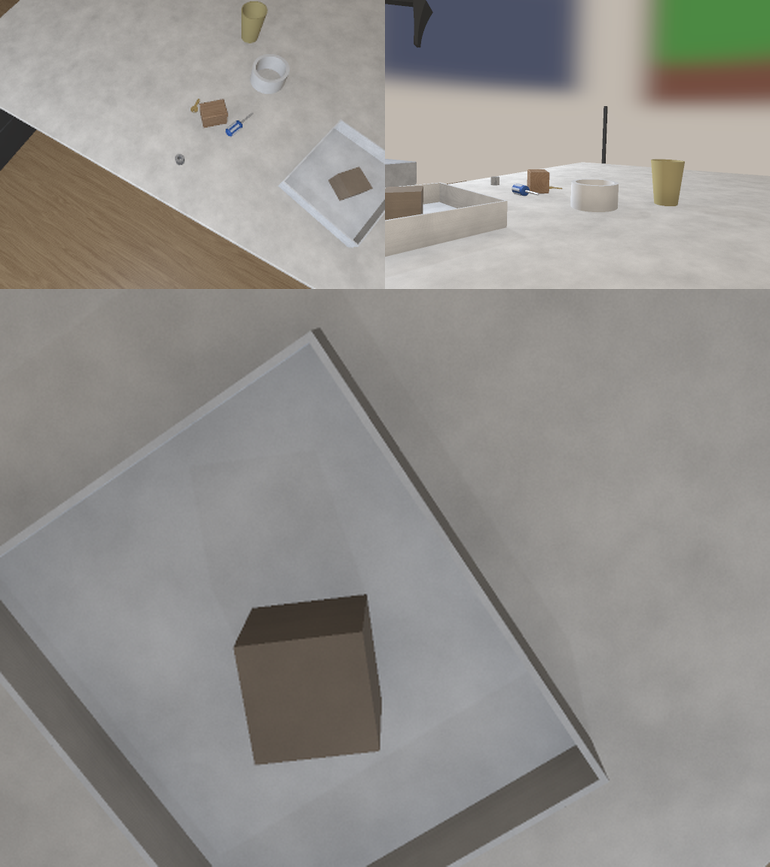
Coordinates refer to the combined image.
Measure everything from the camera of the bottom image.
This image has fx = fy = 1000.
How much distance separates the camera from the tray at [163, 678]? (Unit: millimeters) Estimated at 430 mm.
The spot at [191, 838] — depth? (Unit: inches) Estimated at 17.8 in.
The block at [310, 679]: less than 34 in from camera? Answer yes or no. yes
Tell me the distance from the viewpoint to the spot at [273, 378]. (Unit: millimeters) It's roughly 395 mm from the lens.
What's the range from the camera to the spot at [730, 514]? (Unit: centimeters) Somewhere near 41.0 cm.
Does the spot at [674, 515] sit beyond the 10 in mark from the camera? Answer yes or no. yes
